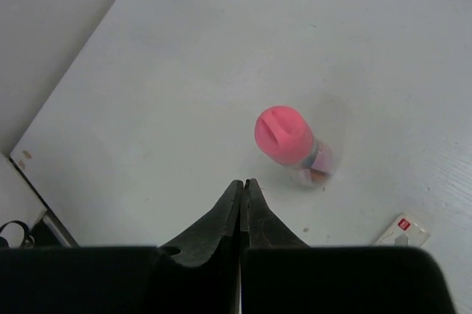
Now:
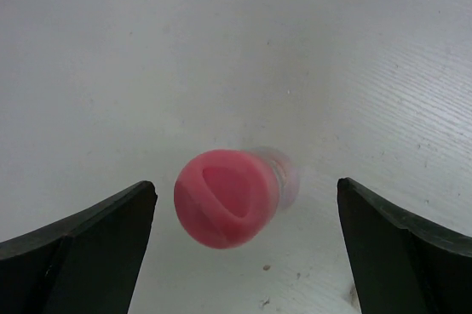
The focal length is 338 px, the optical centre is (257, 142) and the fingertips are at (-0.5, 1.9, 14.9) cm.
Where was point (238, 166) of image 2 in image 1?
[291, 111]
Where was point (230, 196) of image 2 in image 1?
[285, 124]
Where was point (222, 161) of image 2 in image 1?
[283, 108]
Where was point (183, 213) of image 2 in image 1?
[259, 136]
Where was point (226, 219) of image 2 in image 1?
[282, 134]
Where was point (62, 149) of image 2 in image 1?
[183, 140]
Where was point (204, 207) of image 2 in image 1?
[271, 127]
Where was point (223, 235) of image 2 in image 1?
[280, 144]
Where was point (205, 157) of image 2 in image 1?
[275, 107]
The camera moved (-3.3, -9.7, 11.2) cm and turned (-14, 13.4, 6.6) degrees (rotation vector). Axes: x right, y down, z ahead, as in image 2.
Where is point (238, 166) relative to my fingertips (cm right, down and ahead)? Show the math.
Same point in image 1: (291, 111)
Lens distortion: small
Without the rotation = (291, 111) rotated by (14, -13.4, -6.6) degrees = (202, 24)
Disparity in y = 24 - 166 = -142 px
Pixels from centre = 24 - 142 = -118 px
Depth = (focal length × move down - pixels from centre × move ahead) / disparity = (338 × (-9.7) - (-118) × 11.2) / (-142) = (-3278.6 - (-1321.6)) / (-142) = -1957 / (-142) = 13.8 cm
Right of the camera = (x - centre x) × depth / focal length = (238 - 257) × 13.8 / 338 = -0.8 cm
Down from the camera = (y - centre y) × depth / focal length = (166 - 142) × 13.8 / 338 = 1.0 cm
Offset = (right, down, depth) - fingertips = (-0.8, 1.0, 13.8) - (-0.5, 1.9, 14.9) = (-0.3, -0.9, -1.1) cm
Would the fingertips close on that exact spot? maybe
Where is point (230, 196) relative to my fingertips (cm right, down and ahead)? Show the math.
Same point in image 1: (285, 124)
Lens distortion: small
Without the rotation = (285, 124) rotated by (14, -13.4, -6.6) degrees = (197, 39)
Disparity in y = 39 - 196 = -157 px
Pixels from centre = 39 - 142 = -103 px
Depth = (focal length × move down - pixels from centre × move ahead) / disparity = (338 × (-9.7) - (-103) × 11.2) / (-157) = (-3278.6 - (-1153.6)) / (-157) = -2125 / (-157) = 13.5 cm
Right of the camera = (x - centre x) × depth / focal length = (230 - 257) × 13.5 / 338 = -1.1 cm
Down from the camera = (y - centre y) × depth / focal length = (196 - 142) × 13.5 / 338 = 2.2 cm
Offset = (right, down, depth) - fingertips = (-1.1, 2.2, 13.5) - (-0.5, 1.9, 14.9) = (-0.6, 0.3, -1.4) cm
Would the fingertips close on that exact spot? yes
